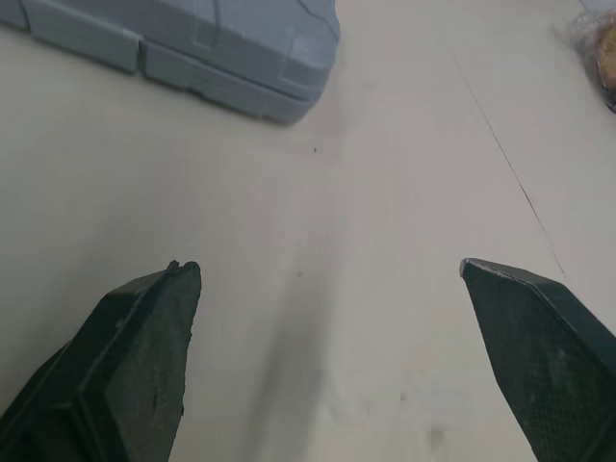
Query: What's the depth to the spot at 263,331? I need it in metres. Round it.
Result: 0.14 metres
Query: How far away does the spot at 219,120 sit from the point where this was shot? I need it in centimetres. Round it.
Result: 17 centimetres
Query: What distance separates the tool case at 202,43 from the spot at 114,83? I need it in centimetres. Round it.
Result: 4 centimetres
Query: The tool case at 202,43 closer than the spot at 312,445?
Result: No
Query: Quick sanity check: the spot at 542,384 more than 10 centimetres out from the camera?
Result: No
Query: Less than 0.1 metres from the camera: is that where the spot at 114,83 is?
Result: No
